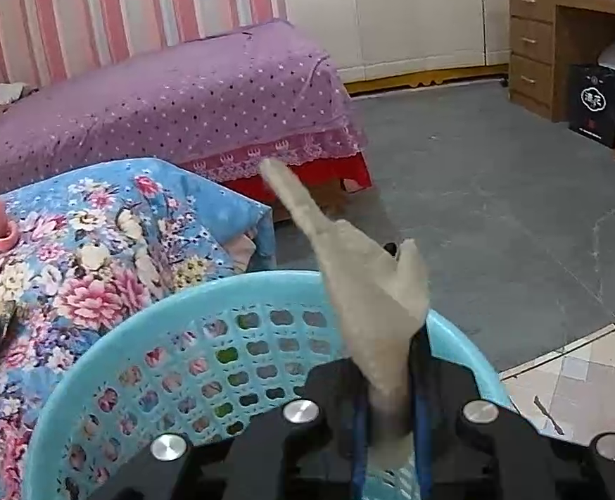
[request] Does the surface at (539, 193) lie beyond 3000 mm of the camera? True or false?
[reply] False.
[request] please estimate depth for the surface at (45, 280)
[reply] Approximately 325 mm.
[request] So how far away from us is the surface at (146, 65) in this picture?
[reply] Approximately 1628 mm.
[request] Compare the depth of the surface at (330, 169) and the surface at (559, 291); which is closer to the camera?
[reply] The surface at (559, 291).
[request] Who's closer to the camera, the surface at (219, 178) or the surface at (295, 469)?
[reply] The surface at (295, 469).
